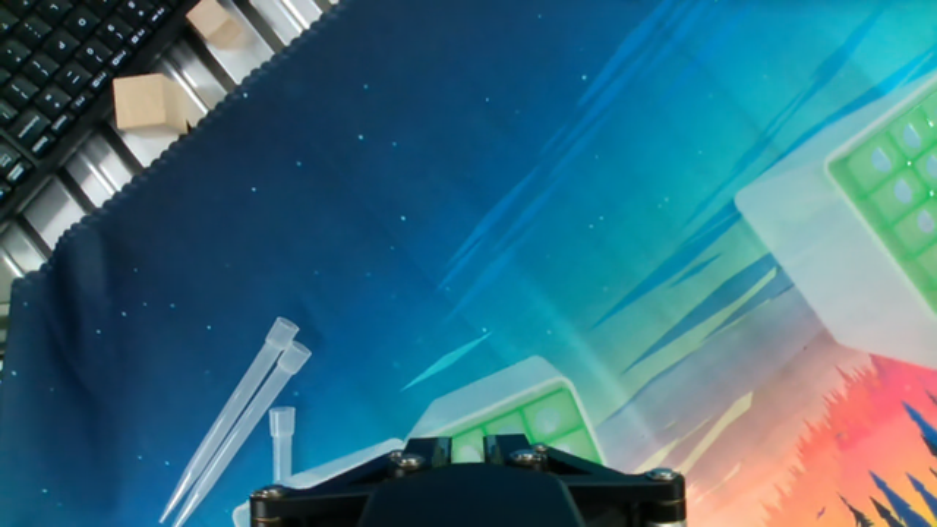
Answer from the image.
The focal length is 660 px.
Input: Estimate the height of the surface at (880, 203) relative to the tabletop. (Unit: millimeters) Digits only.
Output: 131
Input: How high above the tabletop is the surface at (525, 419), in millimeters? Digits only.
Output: 131
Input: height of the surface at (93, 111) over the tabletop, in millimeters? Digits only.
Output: 18
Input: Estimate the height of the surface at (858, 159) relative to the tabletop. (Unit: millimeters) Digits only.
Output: 130
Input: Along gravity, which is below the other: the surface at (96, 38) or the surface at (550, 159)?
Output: surface at (550, 159)
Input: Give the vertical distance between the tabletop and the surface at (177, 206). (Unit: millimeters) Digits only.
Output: 0
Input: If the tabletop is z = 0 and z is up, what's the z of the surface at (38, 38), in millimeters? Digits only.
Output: 23
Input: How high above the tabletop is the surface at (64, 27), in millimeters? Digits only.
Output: 22
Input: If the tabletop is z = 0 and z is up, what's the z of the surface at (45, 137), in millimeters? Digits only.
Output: 22
